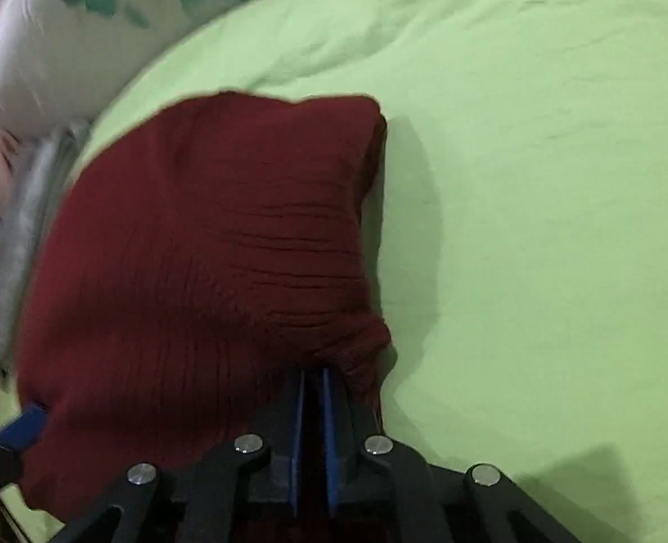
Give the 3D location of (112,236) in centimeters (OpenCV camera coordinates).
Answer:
(-10.5, -1.8, 14.0)

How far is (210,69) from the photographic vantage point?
0.321 m

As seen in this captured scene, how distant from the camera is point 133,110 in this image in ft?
1.315

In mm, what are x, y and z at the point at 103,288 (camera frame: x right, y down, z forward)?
(-99, 6, 125)

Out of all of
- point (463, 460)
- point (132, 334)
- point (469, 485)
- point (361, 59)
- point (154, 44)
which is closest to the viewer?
point (469, 485)

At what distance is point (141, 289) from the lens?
4.82 inches

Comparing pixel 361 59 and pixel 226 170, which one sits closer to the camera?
pixel 226 170

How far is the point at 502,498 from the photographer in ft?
0.179

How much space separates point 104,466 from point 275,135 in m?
0.165

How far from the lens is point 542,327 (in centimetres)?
10.0

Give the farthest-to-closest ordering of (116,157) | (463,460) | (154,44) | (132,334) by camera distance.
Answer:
(154,44) > (116,157) > (132,334) > (463,460)

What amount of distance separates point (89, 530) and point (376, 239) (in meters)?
0.147

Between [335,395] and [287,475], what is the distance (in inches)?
1.27

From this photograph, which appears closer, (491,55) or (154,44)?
(491,55)

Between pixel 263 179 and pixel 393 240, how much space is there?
2.40 inches

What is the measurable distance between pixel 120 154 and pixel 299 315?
0.169 m

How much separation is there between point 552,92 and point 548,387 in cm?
13.9

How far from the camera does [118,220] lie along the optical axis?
145mm

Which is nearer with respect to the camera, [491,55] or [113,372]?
[113,372]

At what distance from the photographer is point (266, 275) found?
116 mm

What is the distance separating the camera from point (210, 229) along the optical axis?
0.424 feet

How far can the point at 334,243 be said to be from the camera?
12.3cm

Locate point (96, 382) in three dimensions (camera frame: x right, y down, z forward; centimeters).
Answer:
(-9.5, 4.4, 10.9)
